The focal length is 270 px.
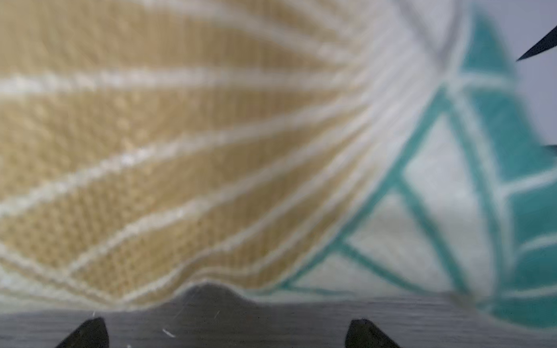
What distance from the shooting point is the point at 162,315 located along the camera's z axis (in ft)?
0.43

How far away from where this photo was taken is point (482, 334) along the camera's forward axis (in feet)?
0.56

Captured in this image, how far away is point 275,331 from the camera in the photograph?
143 mm

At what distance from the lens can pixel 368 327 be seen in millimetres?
92

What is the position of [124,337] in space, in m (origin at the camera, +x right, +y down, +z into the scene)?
(-0.078, 0.078, 0.124)

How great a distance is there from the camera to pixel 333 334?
0.15 m

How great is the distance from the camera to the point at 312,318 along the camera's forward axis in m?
0.15

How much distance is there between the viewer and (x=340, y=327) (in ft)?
0.50

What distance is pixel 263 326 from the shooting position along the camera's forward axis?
0.469 ft

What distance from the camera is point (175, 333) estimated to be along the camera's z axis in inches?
5.14

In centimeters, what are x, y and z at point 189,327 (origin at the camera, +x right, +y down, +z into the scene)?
(-4.7, 7.5, 13.4)
